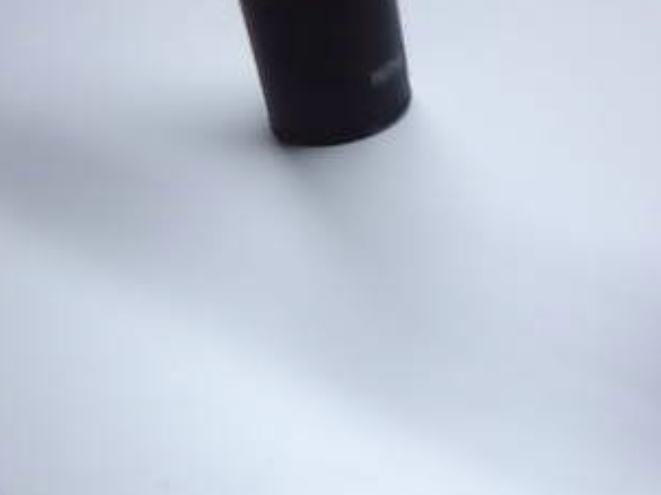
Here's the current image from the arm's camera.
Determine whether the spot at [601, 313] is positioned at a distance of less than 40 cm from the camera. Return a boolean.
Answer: True
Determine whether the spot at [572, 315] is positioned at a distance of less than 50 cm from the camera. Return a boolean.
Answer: True
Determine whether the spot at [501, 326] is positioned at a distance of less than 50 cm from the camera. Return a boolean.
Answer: True
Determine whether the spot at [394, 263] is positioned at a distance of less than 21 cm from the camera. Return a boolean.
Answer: False
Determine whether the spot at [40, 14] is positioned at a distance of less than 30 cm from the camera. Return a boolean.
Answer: False
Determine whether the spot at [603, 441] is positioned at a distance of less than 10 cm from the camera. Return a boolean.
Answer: False
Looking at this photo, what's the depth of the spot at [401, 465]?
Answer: 26.6 cm.
